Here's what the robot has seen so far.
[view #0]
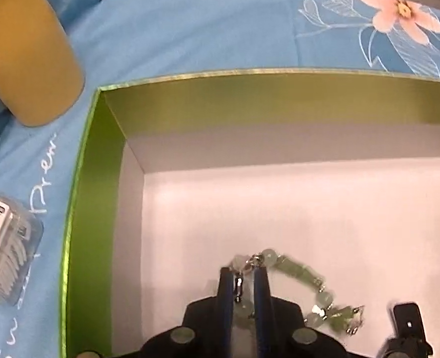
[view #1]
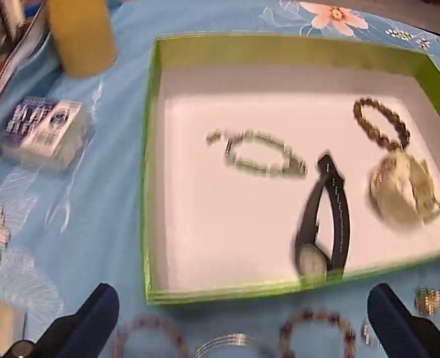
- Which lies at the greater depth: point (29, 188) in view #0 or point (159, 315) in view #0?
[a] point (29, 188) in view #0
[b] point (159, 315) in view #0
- [a]
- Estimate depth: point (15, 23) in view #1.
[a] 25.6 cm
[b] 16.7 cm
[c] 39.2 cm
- [a]
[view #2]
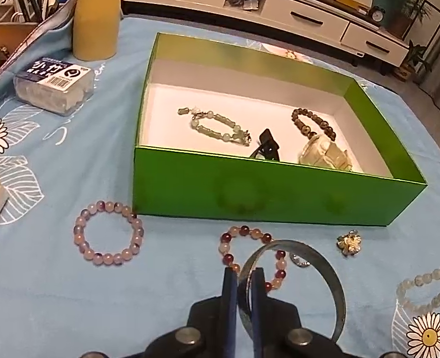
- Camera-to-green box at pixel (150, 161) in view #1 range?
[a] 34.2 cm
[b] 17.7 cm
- [b]
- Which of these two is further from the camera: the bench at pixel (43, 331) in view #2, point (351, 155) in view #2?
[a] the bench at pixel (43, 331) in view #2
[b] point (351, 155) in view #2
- [b]
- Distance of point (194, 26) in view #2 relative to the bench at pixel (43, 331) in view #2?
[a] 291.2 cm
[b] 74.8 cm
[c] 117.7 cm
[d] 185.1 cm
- [d]
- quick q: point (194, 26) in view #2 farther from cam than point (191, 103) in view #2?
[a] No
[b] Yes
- [b]
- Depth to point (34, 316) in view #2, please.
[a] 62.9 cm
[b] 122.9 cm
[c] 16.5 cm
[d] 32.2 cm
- [c]
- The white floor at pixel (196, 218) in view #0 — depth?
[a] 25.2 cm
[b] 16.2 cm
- [b]
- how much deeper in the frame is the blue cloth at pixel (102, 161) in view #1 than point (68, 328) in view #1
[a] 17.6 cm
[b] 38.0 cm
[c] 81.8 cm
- [a]
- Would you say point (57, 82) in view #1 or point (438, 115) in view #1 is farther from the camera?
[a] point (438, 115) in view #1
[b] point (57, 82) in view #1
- [b]
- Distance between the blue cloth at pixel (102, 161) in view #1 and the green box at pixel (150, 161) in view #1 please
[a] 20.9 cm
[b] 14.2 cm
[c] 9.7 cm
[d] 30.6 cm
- [c]
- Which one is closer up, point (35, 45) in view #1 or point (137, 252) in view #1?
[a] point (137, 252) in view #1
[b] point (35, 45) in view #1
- [a]
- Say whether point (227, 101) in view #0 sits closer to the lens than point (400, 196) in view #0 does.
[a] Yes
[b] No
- [a]
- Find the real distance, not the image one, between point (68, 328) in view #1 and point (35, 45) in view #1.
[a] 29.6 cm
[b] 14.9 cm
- [a]
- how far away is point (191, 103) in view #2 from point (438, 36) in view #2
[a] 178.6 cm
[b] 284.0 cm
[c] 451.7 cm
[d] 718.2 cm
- [b]
